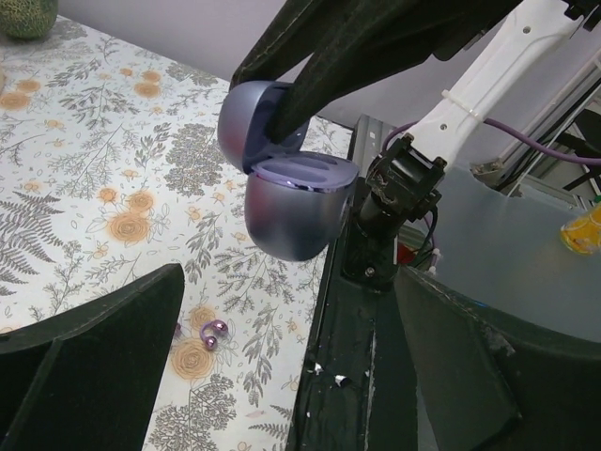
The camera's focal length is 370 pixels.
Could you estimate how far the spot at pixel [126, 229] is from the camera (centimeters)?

42.2 cm

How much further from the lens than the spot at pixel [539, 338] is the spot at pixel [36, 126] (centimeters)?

40.3 cm

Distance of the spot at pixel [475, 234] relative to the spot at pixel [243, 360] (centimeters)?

44.1 cm

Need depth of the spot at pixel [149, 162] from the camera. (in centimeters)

49.7 cm

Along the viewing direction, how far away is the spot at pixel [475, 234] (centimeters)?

60.6 cm

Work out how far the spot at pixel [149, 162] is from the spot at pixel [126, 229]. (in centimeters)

11.8 cm

